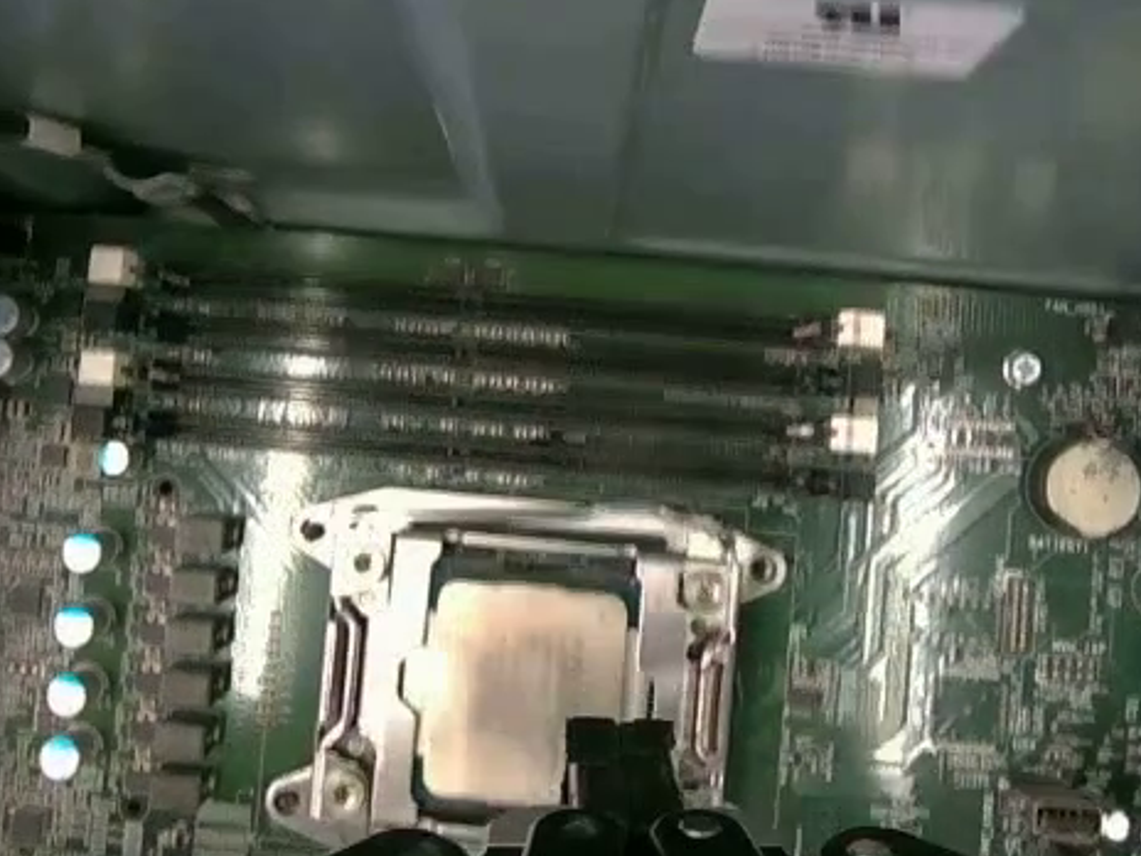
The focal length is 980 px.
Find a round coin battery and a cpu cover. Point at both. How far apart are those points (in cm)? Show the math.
Round coin battery: pixel (1088, 488), depth ≈ 19.9 cm
Cpu cover: pixel (520, 542), depth ≈ 20.0 cm
Gap across the image ≈ 11.7 cm
Depth gap = 20.0 − 19.9 = 0.1 cm
Straight-line distance = √(gap across the image² + depth gap²) = √(11.7² + 0.1²) = 11.7 cm
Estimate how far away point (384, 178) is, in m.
0.176
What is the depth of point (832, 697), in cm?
20.2
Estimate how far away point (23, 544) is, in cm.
20.2
